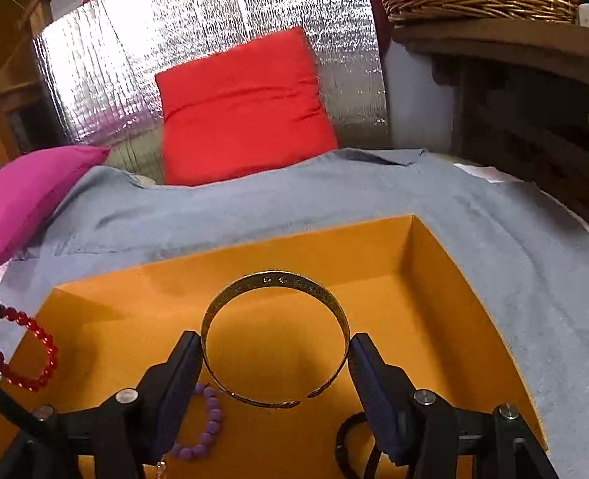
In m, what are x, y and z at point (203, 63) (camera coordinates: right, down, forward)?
(-0.224, -0.459, 0.662)

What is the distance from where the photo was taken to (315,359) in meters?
0.20

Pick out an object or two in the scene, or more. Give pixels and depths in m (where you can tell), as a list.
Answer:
- open metal bangle (274, 339)
- shallow orange cardboard box (440, 265): 0.195 m

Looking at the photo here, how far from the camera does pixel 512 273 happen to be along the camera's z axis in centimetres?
22.6

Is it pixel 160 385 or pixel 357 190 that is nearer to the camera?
pixel 160 385

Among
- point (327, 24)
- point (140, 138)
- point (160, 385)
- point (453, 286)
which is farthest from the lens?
point (140, 138)

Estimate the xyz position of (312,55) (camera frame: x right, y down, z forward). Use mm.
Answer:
(53, -472, 677)

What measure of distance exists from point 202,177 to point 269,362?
49.6cm

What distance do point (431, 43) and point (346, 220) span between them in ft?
1.69

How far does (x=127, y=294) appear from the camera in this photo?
25.6 cm

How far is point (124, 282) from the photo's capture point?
9.76 inches

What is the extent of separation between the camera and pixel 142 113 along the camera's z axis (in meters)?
0.76

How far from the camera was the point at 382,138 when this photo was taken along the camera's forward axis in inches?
32.92

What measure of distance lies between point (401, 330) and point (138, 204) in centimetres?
47.5

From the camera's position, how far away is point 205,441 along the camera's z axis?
153 mm

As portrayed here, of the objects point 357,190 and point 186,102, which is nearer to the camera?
point 357,190

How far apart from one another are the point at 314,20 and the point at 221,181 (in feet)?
1.63

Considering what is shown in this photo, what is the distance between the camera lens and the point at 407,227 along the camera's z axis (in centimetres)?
23.7
